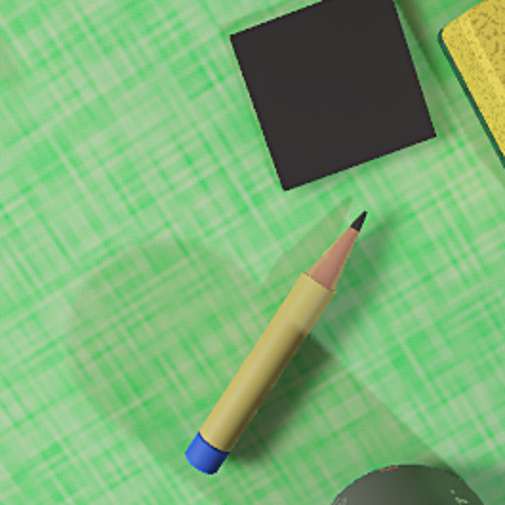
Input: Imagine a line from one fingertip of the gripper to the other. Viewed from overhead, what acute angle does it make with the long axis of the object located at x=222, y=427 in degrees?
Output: 56°
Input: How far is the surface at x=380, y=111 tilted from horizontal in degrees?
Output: 0°
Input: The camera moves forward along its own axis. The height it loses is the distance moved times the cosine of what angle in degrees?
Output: 7°
